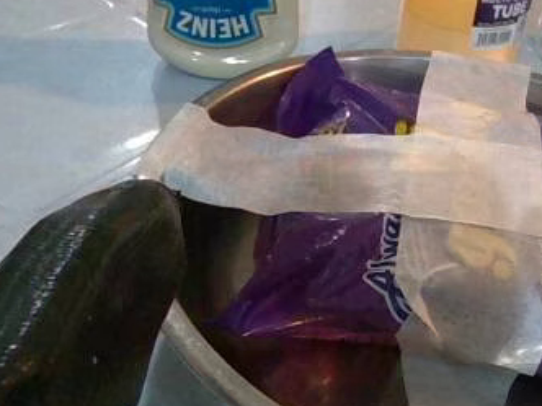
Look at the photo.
Prompt: how far away is the surface at x=53, y=243 from the camera in this shot
Give it in cm.
Response: 7.6

Prompt: Give me the direct distance from the surface at x=100, y=10 to the surface at x=53, y=243. Give it in cm.
Response: 28.5

Prompt: How far from the camera would you say the surface at x=227, y=268 is (cm)?
Response: 16.9

Prompt: How far away from the viewer does the surface at x=72, y=162 sit (cm)?
Response: 23.4

Prompt: Between the surface at x=320, y=97 and the surface at x=449, y=26, what's the distance (cm)?
Response: 7.8

Prompt: Depth of the surface at x=320, y=97 from the viewer (cm)?
Response: 20.4

Prompt: The surface at x=72, y=162 is how far from the surface at x=227, y=268 (cm)?
Response: 9.1

